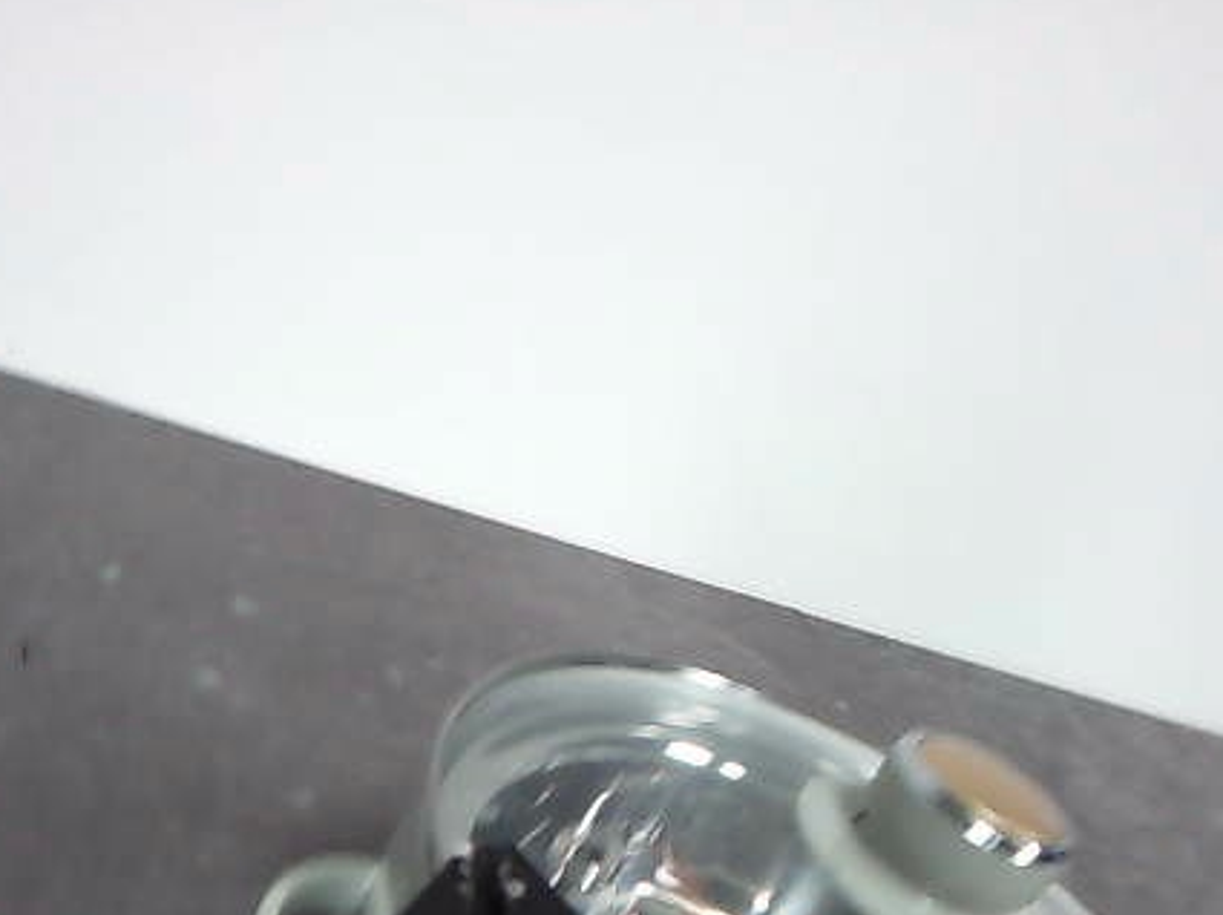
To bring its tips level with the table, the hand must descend 24.2 centimeters.
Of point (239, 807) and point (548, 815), point (239, 807) is lower.
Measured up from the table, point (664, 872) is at 10.3 centimeters.
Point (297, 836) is 0.0 centimeters above the table.
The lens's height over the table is 32.3 centimeters.
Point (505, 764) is 12.5 centimeters above the table.
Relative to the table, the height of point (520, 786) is 12.0 centimeters.
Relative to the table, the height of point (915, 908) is 17.0 centimeters.
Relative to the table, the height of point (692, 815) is 11.4 centimeters.
